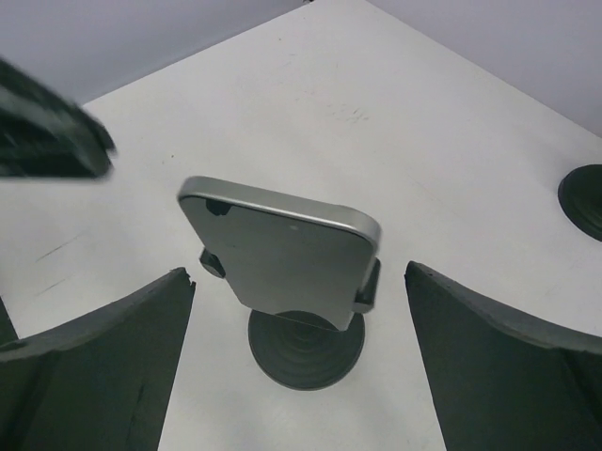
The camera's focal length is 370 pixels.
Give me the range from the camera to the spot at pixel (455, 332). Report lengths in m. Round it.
approximately 0.10m

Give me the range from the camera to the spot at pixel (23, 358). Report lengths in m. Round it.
approximately 0.06m

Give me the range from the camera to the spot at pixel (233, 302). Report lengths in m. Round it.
approximately 0.37m

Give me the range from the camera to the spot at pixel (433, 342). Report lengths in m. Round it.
approximately 0.12m

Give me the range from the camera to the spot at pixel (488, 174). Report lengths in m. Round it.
approximately 0.46m

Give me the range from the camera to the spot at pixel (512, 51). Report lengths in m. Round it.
approximately 0.53m

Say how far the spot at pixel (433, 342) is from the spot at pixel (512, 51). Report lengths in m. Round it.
approximately 0.56m

